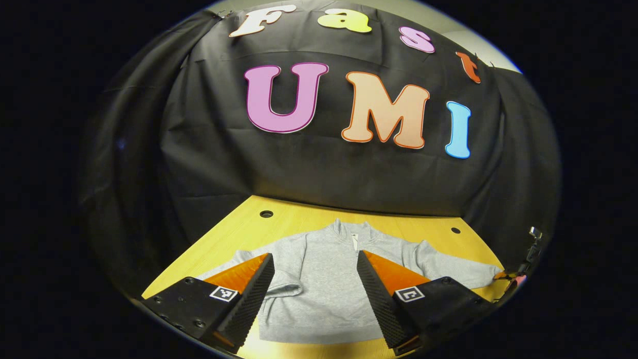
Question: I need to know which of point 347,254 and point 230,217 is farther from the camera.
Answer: point 230,217

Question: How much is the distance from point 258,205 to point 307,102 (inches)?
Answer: 18.6

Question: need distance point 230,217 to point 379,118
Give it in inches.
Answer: 25.8

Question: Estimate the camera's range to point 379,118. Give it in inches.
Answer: 19.9

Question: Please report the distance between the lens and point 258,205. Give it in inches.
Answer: 23.9

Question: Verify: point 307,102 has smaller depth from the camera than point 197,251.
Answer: No

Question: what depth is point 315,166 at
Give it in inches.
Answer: 23.0

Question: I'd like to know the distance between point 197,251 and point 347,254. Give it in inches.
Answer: 16.6

